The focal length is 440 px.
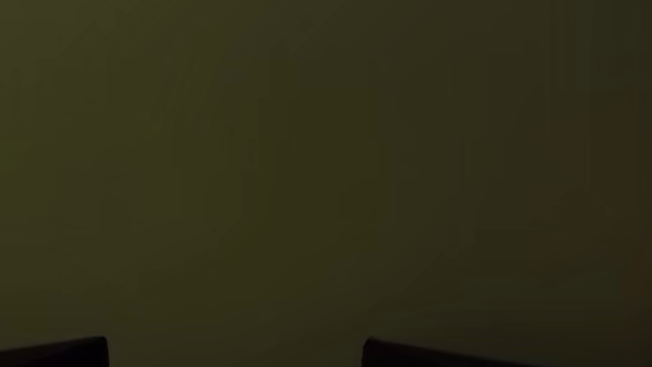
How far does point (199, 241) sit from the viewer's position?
18.14 inches

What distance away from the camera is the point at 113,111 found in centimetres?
43.5

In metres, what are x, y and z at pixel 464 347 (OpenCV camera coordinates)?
(0.184, 0.200, 0.508)

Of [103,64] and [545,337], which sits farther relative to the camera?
[545,337]

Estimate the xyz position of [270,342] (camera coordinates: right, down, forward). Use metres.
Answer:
(-0.061, 0.185, 0.481)

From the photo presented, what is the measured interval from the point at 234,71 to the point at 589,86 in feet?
1.486

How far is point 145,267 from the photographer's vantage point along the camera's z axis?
457 millimetres

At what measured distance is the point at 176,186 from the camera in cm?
45.2

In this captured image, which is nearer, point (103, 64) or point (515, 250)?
point (103, 64)

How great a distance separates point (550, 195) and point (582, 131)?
0.322 feet

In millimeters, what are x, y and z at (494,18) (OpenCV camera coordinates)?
(209, -200, 469)

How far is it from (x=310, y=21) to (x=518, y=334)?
461mm

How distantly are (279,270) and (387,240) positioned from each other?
0.412 feet

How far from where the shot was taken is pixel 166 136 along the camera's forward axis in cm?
44.5

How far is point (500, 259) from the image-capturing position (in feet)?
1.641

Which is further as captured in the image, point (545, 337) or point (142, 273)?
point (545, 337)

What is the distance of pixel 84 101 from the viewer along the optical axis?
430mm

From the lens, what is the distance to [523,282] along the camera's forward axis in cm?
50.7

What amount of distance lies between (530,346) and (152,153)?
54.0 centimetres

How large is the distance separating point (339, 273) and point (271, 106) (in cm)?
19.7

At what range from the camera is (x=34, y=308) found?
446 mm
